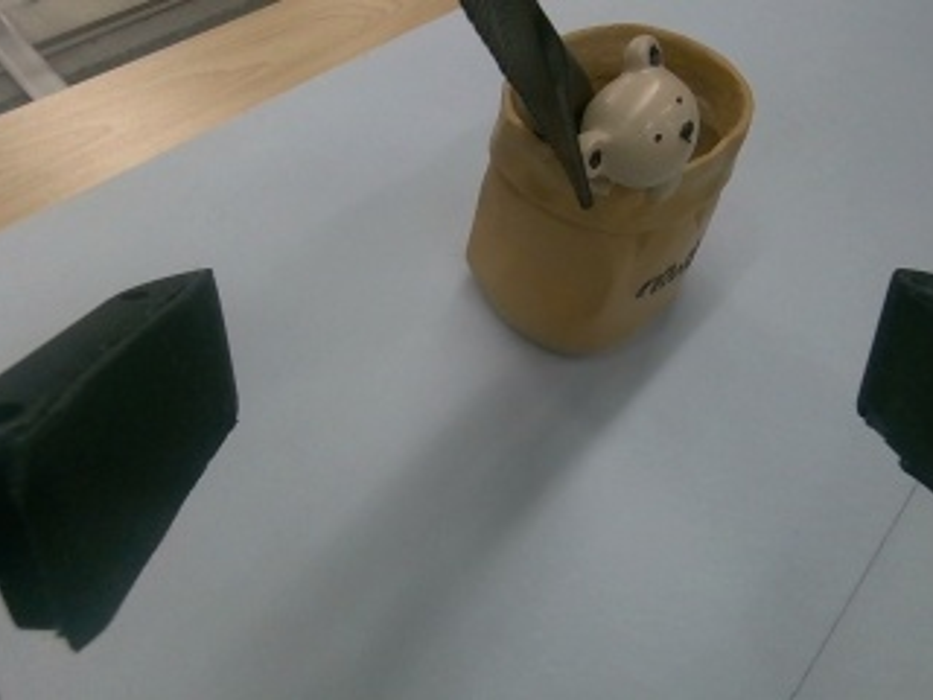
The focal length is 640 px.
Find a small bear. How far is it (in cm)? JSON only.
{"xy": [639, 129], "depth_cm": 14.1}
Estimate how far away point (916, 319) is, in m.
0.076
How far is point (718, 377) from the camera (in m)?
0.224
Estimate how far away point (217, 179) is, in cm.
25.8
